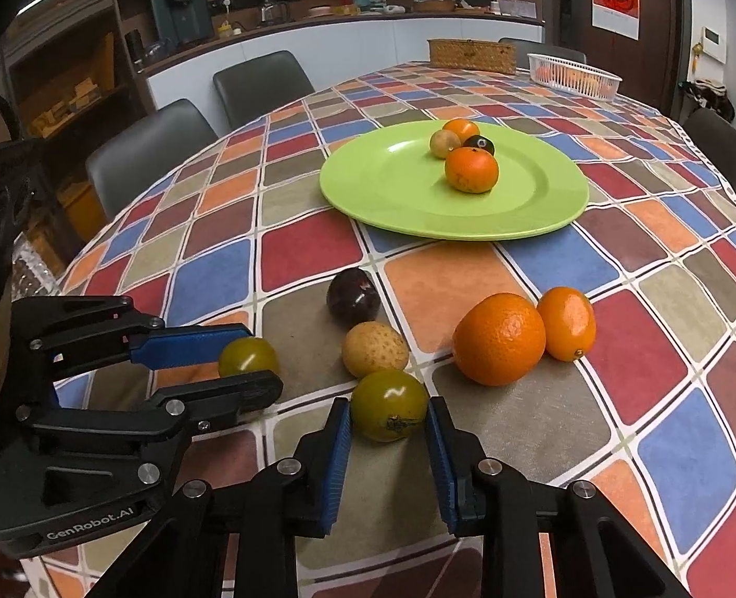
From the small orange at pixel <566, 322>, how far is the green plate at pixel <409, 195>? Give it in cm. A rough figure will do.
15
i need the depth for the white basket at pixel <575, 75>
Give it in cm. A rough figure will do.
51
Range to the green plate at pixel <409, 195>? Give it in cm. A rough figure will do.
23
If I'm looking through this camera, how far away is the wicker box at pixel <471, 54>? Give it in cm. A rough figure will do.
68
Of the two, the small orange at pixel <566, 322> and the mandarin at pixel <471, 169>, which one is farther back?
mandarin
Find the depth of the dark plum at pixel <354, 296>. Give it in cm. A rough figure will do.
15
What's the camera's distance to the tan round fruit at pixel <375, 349>? Give it in cm. A rough figure will do.
13
